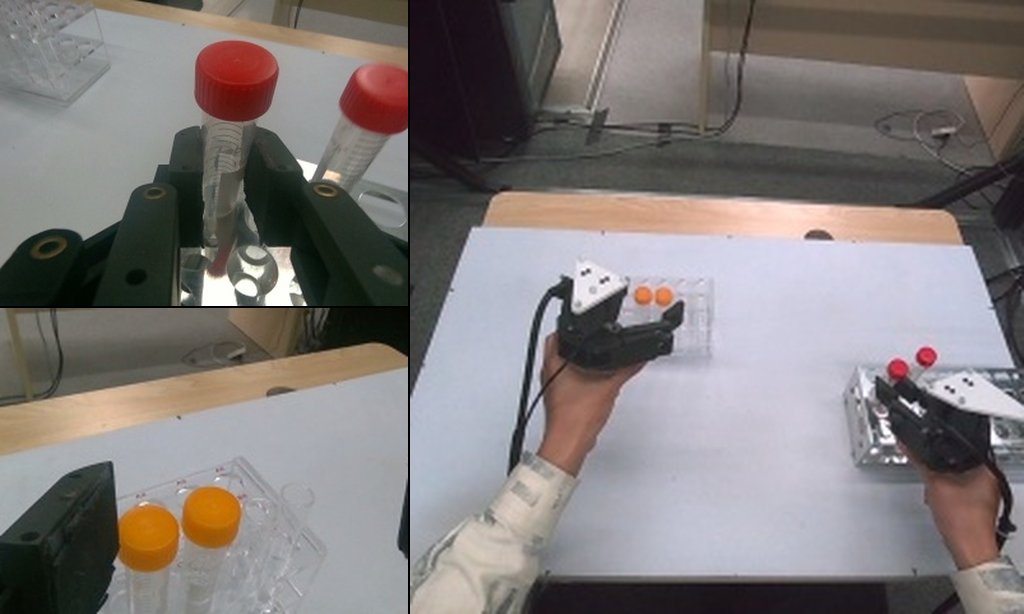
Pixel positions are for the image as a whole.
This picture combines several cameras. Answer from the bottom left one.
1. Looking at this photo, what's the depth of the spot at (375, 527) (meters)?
approximately 0.307 m
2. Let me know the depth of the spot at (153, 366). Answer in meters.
approximately 1.877 m
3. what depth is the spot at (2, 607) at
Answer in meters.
approximately 0.063 m
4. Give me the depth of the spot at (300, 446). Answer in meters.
approximately 0.376 m
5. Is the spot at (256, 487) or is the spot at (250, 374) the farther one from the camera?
the spot at (250, 374)
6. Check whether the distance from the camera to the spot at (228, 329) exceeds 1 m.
yes
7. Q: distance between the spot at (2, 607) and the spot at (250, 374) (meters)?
approximately 0.479 m
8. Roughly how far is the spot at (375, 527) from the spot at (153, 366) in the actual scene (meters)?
approximately 1.680 m
